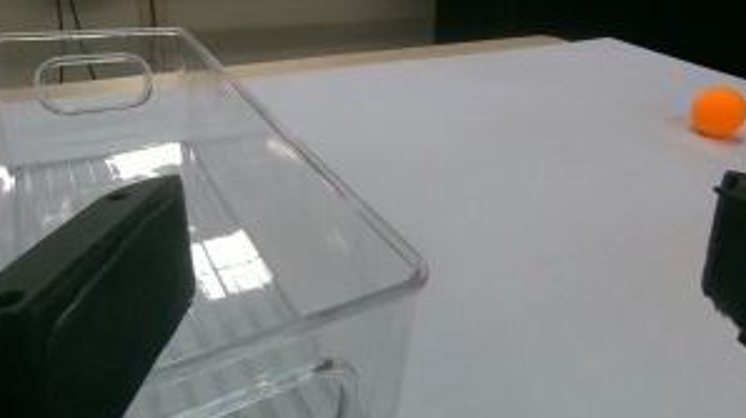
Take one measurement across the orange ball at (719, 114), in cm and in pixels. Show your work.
Real size ≈ 3.9 cm
Edges: (719, 86), (719, 136)
Apparent size = 136 − 86 = 50 px
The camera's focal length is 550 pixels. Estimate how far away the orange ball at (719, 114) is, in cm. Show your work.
Distance from the camera = focal length × real size ÷ apparent size = 550 × 3.9 ÷ 50 = 42.9 cm
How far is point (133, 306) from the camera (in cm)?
7.4
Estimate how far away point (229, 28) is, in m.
1.57
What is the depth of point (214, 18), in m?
1.54
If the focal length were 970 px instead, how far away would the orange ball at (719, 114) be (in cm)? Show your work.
Distance from the camera = focal length × real size ÷ apparent size = 970 × 3.9 ÷ 50 = 75.7 cm
